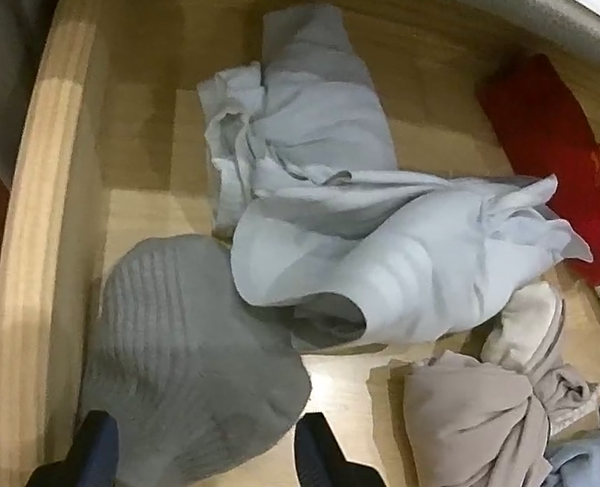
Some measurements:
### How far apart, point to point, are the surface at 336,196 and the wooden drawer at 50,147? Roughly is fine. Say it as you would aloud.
Nine centimetres.

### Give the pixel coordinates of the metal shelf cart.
Not visible.

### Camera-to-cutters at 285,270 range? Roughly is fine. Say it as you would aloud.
Cutters not found.

